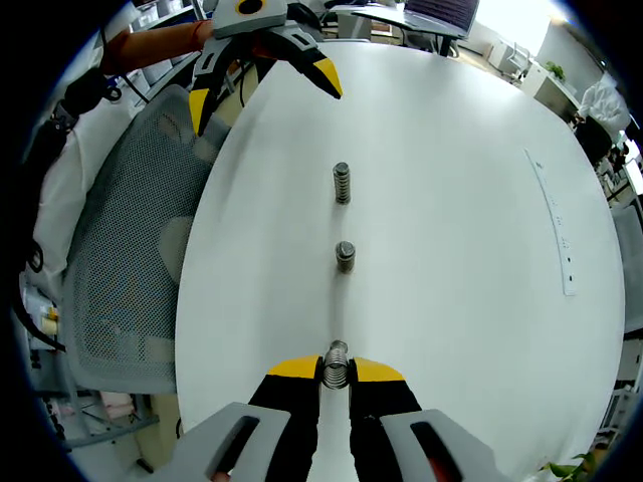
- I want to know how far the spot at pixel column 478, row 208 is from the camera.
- Roughly 0.225 m
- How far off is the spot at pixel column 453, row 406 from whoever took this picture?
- Roughly 0.165 m
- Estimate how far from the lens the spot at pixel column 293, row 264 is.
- Roughly 0.219 m
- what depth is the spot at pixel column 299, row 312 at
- Roughly 0.206 m
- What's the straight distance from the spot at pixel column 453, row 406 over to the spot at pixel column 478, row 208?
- Roughly 0.244 m
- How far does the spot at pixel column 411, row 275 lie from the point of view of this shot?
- Roughly 0.209 m
